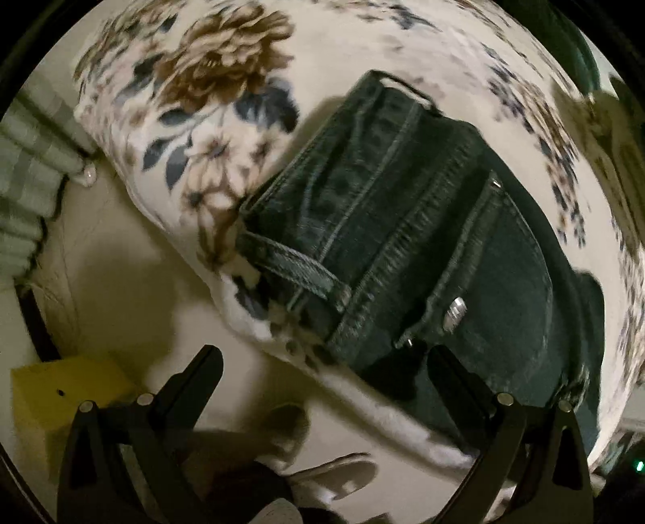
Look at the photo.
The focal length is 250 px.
Compute the depth of the pants at <423, 250> in camera coordinates.
a. 0.181 m
b. 0.111 m
Answer:
b
Compute the depth of the surface at <195, 324> in camera coordinates.
a. 1.207 m
b. 0.787 m
c. 0.513 m
d. 1.851 m
Answer:
c
between the surface at <233, 96> and the surface at <341, 186> which is further from camera
a. the surface at <233, 96>
b. the surface at <341, 186>
Answer:
a
I want to know how far the surface at <356, 188> is from the camera.
a. 0.107 m
b. 0.063 m
Answer:
a
